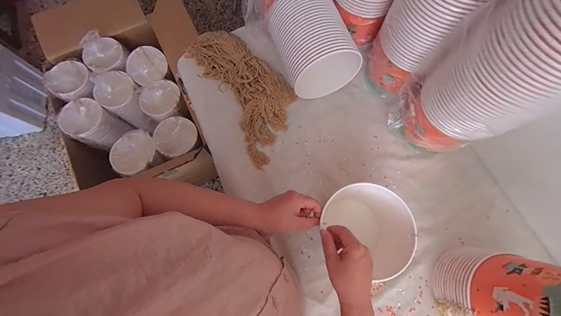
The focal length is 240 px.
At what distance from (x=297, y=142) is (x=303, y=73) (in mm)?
173

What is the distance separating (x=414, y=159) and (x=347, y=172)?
17.2cm

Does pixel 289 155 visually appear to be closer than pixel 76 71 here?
Yes

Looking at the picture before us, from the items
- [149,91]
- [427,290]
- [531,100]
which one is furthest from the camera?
[149,91]

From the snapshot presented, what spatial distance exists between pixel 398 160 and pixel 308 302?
385 mm

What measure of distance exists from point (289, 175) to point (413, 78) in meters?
0.340

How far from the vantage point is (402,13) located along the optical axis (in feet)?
1.431

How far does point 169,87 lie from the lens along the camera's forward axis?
1001mm

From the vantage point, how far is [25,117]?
53.26 inches

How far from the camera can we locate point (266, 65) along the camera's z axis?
0.636m

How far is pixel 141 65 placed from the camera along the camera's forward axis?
1010 mm

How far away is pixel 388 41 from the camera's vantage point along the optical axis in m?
0.500

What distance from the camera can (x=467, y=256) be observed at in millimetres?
522

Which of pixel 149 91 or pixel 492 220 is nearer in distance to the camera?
pixel 492 220

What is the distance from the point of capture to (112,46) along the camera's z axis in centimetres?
105.9

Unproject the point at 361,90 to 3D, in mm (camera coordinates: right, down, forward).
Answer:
(215, -181, 639)

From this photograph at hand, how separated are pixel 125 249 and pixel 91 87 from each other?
3.596 feet

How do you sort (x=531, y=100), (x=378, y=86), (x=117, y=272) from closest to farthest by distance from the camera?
1. (x=117, y=272)
2. (x=531, y=100)
3. (x=378, y=86)

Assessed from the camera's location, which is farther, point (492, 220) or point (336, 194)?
point (492, 220)

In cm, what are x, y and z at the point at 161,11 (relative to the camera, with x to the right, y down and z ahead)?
(-52.7, -64.8, 105.6)

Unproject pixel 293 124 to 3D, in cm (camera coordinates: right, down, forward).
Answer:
(3.3, -8.4, 60.9)

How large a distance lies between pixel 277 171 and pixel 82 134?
84.9cm

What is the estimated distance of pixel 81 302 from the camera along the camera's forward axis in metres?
0.149
